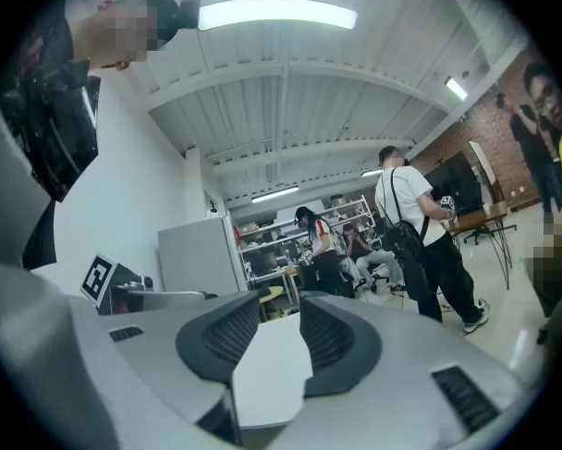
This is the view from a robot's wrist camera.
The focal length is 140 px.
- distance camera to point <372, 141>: 263 cm
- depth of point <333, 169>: 372 cm
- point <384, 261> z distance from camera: 189 cm
